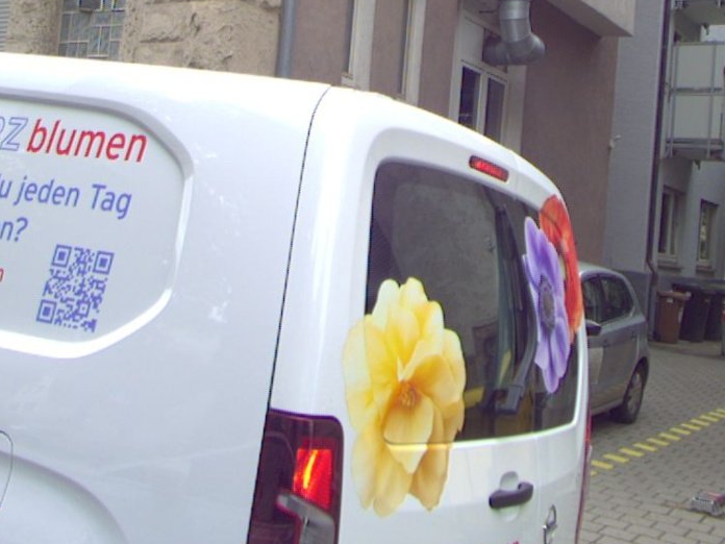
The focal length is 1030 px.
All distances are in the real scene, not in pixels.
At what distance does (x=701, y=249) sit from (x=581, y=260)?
2167cm

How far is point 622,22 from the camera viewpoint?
46.5ft

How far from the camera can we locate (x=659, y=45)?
62.3 feet

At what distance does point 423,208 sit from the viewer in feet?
6.13

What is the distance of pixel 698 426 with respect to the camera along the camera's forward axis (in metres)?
9.77

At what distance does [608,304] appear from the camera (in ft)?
9.53

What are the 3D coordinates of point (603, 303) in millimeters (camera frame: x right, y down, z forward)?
(689, 82, 2966)

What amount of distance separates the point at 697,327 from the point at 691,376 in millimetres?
6993

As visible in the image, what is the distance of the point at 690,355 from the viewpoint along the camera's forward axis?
16.0m

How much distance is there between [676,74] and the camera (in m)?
19.6

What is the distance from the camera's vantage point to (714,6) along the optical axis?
2006cm

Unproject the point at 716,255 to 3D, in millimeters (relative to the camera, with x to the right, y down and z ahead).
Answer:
(8238, -403, 24162)

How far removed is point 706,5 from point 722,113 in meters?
2.30

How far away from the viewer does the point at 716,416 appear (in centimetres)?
1054

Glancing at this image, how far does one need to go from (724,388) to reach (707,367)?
1776mm

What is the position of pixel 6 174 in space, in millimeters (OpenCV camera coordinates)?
(-773, -207, 2213)

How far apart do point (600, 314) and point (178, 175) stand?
1419 mm

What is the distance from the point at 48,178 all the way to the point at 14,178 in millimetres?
107
